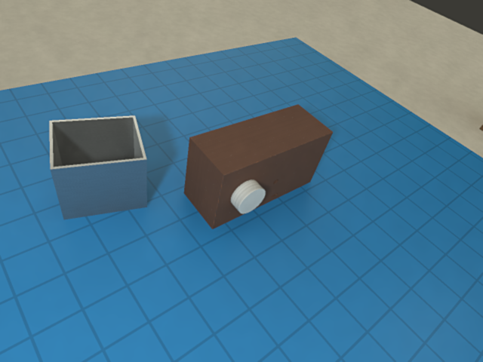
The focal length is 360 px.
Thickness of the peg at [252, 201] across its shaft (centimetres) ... 3.9 cm
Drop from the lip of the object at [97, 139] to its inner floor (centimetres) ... 7.8 cm
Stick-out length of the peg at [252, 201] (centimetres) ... 1.6 cm
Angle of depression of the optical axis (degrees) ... 44°
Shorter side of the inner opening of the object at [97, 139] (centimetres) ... 7.4 cm
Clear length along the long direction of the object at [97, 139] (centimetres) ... 8.8 cm
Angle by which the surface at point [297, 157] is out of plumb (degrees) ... 0°
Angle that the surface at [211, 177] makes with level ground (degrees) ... 90°
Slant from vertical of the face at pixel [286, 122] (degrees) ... 90°
